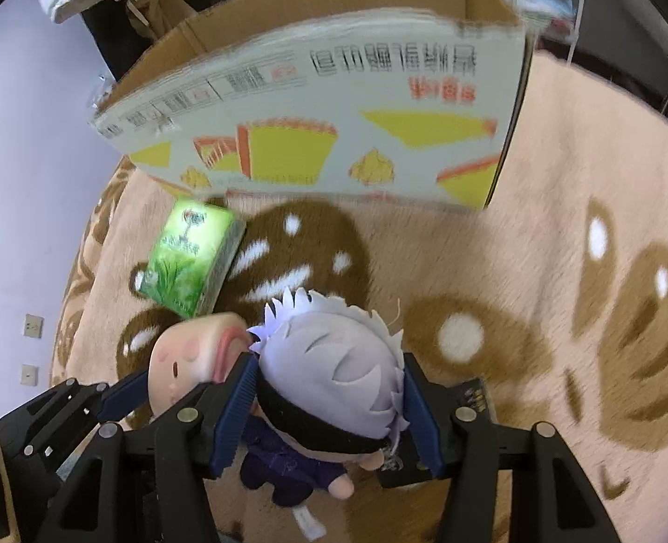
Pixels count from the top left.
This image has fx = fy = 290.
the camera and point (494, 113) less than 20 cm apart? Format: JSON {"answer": true}
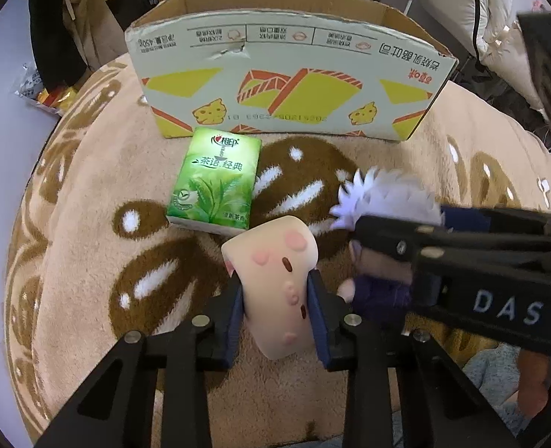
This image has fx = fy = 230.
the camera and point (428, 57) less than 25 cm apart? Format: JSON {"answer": true}
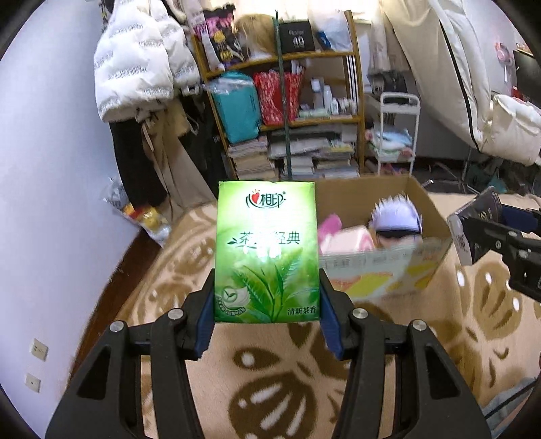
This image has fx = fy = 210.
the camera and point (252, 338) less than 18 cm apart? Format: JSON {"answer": false}
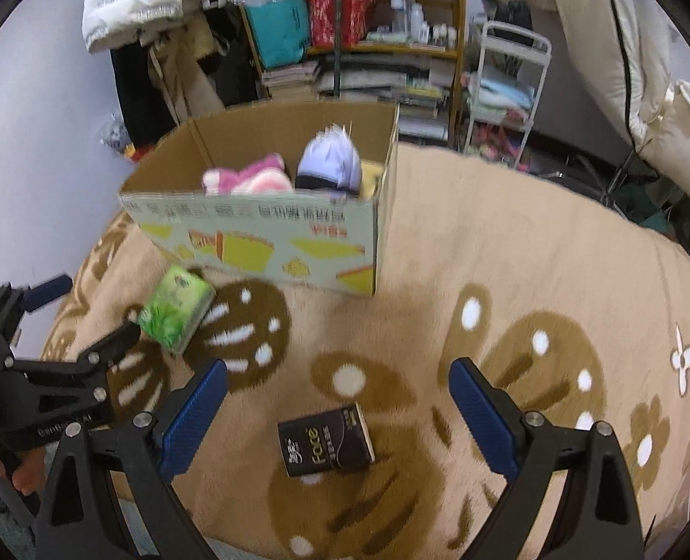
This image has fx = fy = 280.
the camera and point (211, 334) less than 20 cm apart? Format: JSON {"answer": false}
